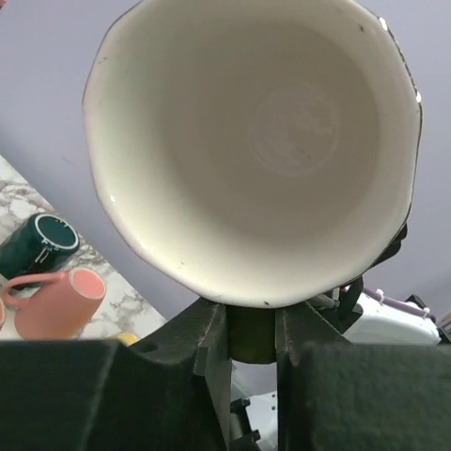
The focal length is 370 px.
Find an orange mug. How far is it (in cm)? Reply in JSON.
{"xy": [61, 307], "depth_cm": 48.8}
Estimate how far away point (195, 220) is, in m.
0.12
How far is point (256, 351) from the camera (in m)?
0.12
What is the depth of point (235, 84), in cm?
12.1
